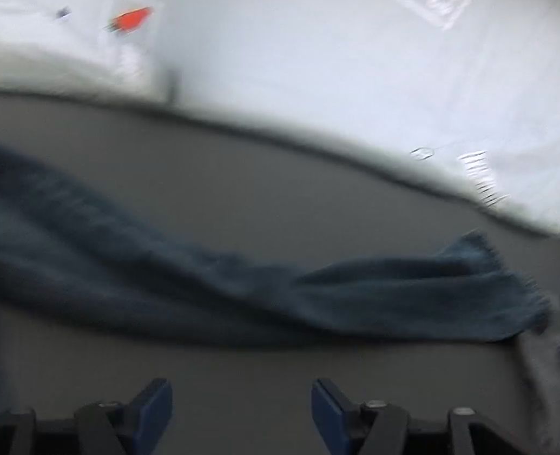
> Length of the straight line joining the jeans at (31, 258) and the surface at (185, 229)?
Roughly 17.0 cm.
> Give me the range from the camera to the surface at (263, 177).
Roughly 55.2 cm.
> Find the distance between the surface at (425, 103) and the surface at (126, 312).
Roughly 48.9 cm.
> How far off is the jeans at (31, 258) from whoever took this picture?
Roughly 32.4 cm.
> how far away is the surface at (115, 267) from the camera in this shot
Roughly 34.0 cm.
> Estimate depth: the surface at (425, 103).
Roughly 54.5 cm.
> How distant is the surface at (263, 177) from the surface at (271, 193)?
Roughly 3.8 cm.
